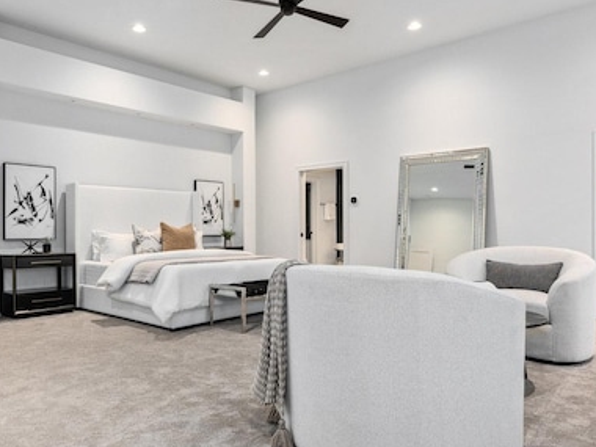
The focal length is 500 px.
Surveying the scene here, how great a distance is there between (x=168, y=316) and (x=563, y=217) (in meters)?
4.26

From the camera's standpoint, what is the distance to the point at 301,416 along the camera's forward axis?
205cm

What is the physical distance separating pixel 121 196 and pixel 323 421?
5.05 metres

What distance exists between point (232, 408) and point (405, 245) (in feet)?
14.5

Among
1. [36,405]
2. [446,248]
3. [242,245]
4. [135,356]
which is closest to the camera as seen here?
[36,405]

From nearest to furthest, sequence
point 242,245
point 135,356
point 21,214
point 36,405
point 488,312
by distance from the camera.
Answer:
1. point 488,312
2. point 36,405
3. point 135,356
4. point 21,214
5. point 242,245

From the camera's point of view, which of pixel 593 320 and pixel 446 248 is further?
pixel 446 248

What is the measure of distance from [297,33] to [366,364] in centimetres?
485

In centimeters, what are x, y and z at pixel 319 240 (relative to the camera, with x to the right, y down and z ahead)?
(38, 35, 1017)

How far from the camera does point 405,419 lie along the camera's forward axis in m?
1.80

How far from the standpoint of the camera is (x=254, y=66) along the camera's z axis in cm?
693

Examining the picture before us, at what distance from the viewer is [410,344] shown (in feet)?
5.81

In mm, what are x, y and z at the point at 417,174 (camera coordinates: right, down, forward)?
(1504, -620, 6662)

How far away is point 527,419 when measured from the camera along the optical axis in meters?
2.62

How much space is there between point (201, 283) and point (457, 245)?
3.31 m

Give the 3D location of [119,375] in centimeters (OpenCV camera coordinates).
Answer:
(-115, 98, 308)

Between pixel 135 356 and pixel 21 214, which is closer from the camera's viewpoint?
pixel 135 356

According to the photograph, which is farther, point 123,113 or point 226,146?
point 226,146

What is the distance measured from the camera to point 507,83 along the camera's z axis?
6.06 meters

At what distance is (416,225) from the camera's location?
6.64m

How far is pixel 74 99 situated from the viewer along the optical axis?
5703 mm

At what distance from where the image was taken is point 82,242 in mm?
5729

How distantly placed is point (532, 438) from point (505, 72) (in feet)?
15.5
